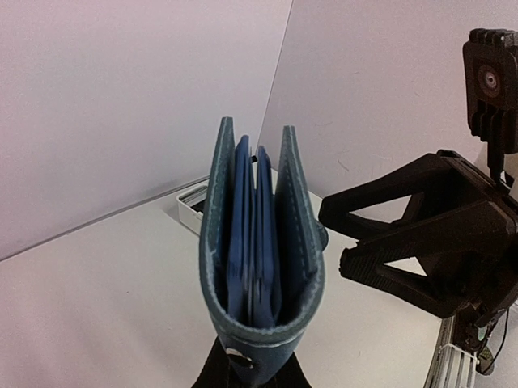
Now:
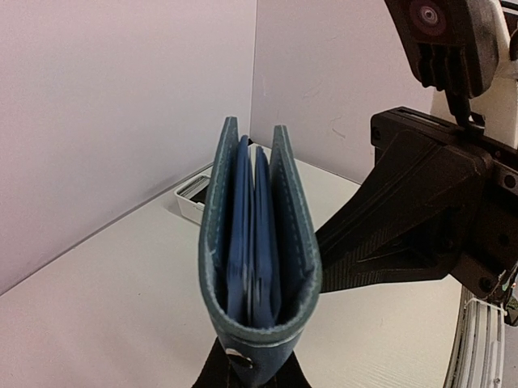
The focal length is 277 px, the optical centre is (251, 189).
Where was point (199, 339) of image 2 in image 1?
[181, 346]
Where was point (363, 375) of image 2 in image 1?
out of view
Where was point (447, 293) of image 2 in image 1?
[425, 338]
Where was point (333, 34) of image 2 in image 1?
[354, 69]
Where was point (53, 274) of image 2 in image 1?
[42, 256]
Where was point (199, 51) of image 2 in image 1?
[223, 62]
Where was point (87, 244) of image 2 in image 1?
[82, 232]
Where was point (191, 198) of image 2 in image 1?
[192, 206]
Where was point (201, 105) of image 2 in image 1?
[215, 116]
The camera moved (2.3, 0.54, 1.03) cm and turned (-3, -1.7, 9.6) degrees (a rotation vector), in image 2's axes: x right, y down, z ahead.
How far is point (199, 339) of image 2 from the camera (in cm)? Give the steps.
In image 1: (181, 346)
Lens distortion: too large to triangulate
Depth by eye ≈ 36.8 cm
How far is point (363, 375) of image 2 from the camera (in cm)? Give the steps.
In image 1: out of view, so can't triangulate
Depth by eye ≈ 32.1 cm
